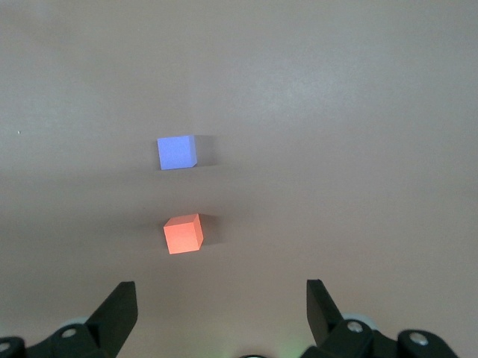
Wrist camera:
(1) Give your best guess for how wide the blue block at 176,149 is. Tell me briefly.
Solution: About 2.6 inches.
(2) What's the as-the-crow-flies distance from the blue block at 176,149 to the orange block at 183,231? Tell me briefly.
Solution: 6.5 inches
